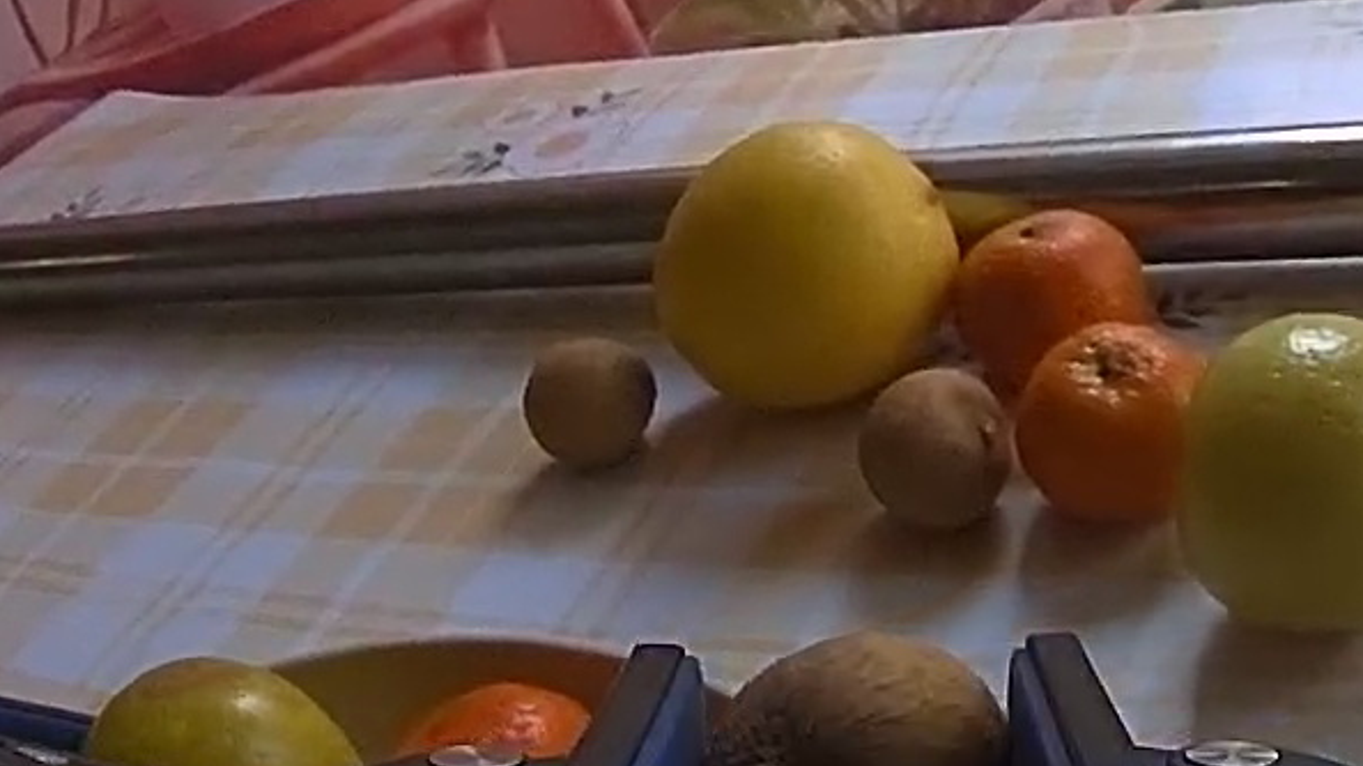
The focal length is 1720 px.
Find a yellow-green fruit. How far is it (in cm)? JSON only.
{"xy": [812, 254], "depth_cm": 33.0}
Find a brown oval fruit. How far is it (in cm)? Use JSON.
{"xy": [863, 762], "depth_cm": 12.9}
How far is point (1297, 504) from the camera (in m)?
0.243
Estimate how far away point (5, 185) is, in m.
0.664
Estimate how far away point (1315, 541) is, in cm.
24.2
